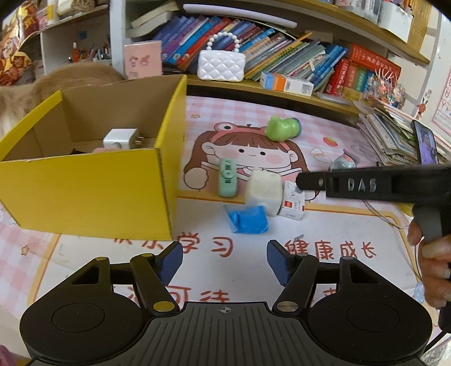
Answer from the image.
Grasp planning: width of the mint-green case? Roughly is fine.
Probably around 24 mm.
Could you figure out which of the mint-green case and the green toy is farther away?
That's the green toy.
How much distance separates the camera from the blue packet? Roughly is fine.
It's roughly 224 mm from the lens.
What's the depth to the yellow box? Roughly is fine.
It's 144 mm away.
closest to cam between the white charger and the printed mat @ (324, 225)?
The closer one is the printed mat.
